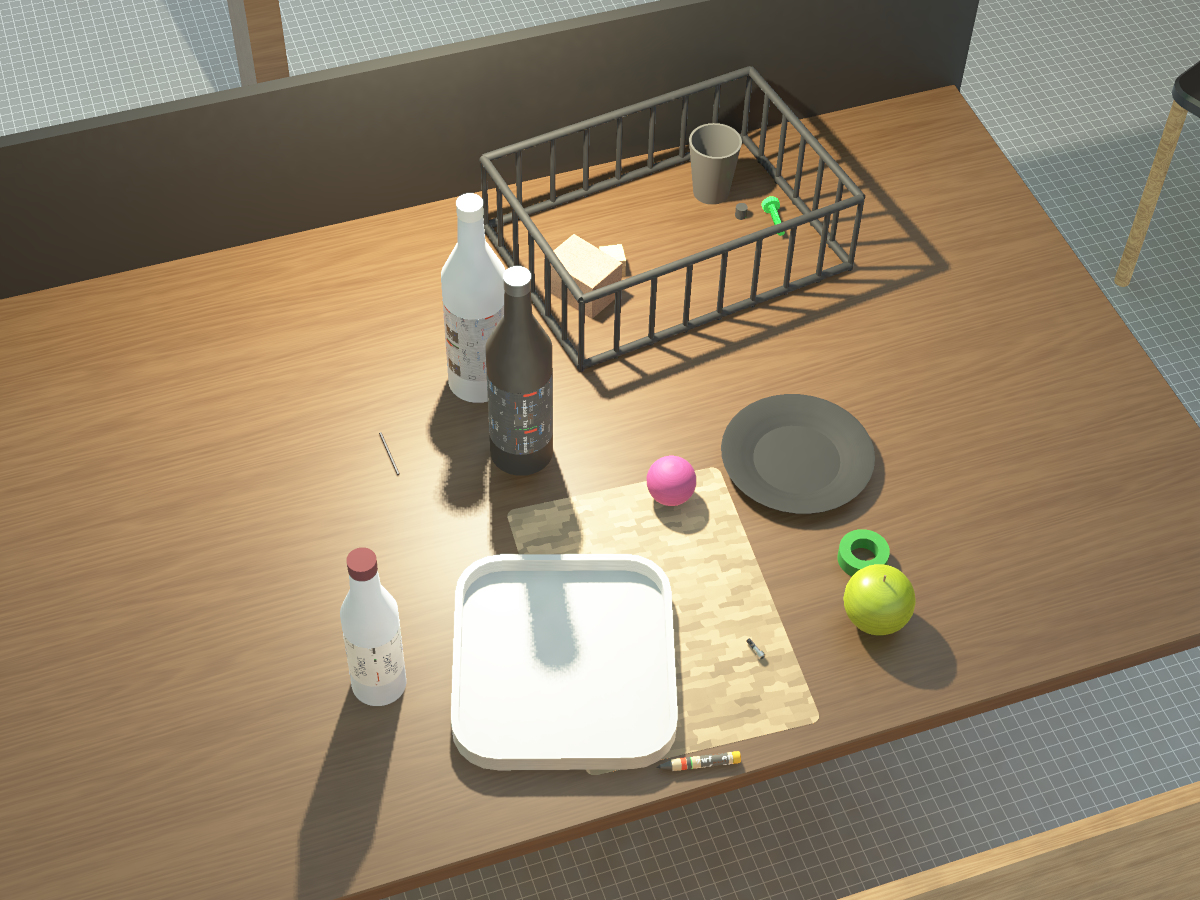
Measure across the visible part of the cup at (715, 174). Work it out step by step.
Physical size ≈ 10.6 cm
Edges: (715, 123), (715, 203)
Size in pixels = 203 - 123 = 80 px
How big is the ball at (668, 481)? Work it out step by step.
Physical size ≈ 5.8 cm
Edges: (646, 481), (696, 481)
Size in pixels = 696 - 646 = 50 px
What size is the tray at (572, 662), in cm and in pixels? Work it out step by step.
Physical size ≈ 24.2 cm
Edges: (453, 662), (674, 662)
Size in pixels = 674 - 453 = 221 px
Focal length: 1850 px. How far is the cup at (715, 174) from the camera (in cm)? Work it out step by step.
Depth = focal length × physical size / size in pixels = 1850 × 10.6 / 80 = 245.1 cm
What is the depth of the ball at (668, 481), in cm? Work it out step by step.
Depth = focal length × physical size / size in pixels = 1850 × 5.8 / 50 = 214.6 cm
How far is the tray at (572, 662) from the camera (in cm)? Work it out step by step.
Depth = focal length × physical size / size in pixels = 1850 × 24.2 / 221 = 202.6 cm
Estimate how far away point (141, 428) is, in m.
2.251
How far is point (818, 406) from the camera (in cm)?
227.1
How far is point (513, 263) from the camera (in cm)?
240.8
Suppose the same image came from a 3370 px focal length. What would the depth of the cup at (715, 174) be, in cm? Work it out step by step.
Depth = focal length × physical size / size in pixels = 3370 × 10.6 / 80 = 446.5 cm
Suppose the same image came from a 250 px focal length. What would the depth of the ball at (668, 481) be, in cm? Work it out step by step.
Depth = focal length × physical size / size in pixels = 250 × 5.8 / 50 = 29.0 cm
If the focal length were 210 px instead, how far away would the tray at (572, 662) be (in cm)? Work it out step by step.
Depth = focal length × physical size / size in pixels = 210 × 24.2 / 221 = 23.0 cm
